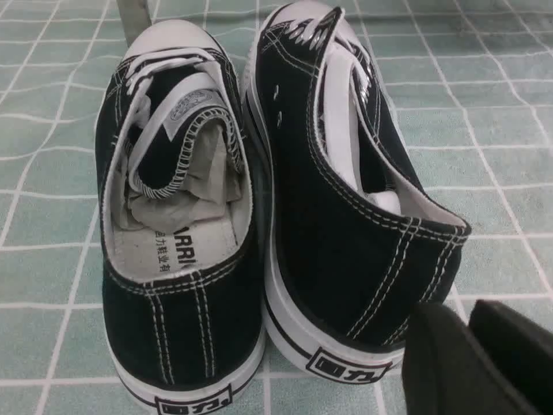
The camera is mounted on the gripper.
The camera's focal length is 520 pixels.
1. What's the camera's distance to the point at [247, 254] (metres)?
I'd estimate 0.209 m.
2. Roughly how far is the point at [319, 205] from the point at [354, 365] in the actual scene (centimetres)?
approx 6.5 cm
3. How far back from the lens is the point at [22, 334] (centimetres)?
It's about 25.6 cm away.
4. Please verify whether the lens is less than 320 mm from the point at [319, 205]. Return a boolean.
true
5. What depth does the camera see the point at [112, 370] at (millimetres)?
Approximately 245 mm.
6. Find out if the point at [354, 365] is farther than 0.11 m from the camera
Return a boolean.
true
